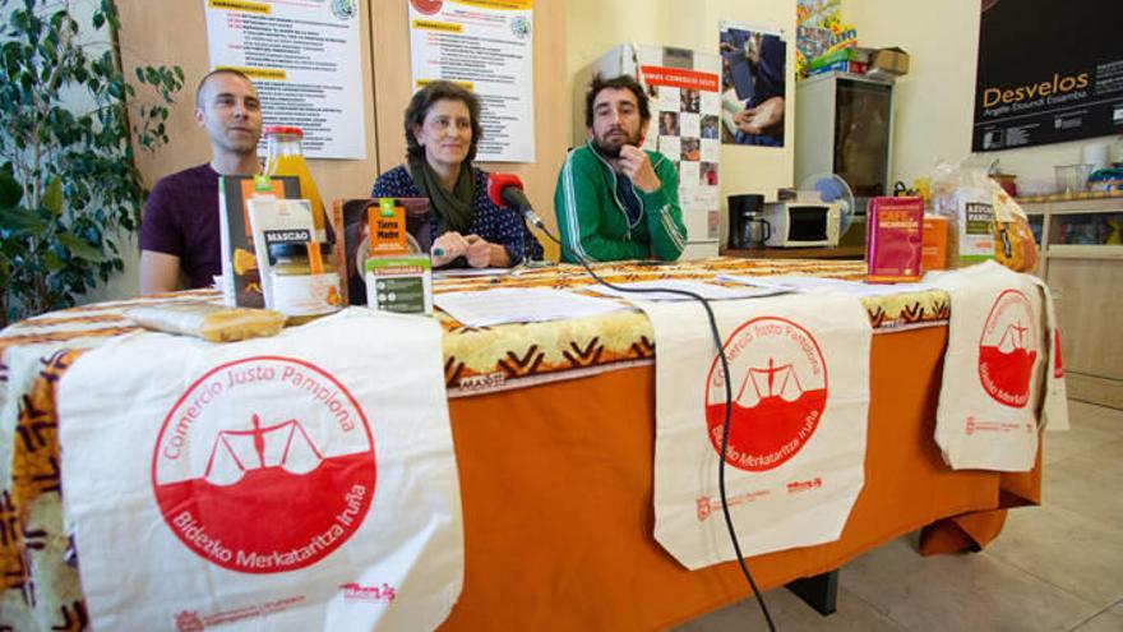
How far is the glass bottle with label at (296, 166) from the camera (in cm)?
67.7
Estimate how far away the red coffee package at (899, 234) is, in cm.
92.2
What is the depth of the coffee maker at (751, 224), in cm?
295.5
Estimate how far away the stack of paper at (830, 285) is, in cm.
85.4
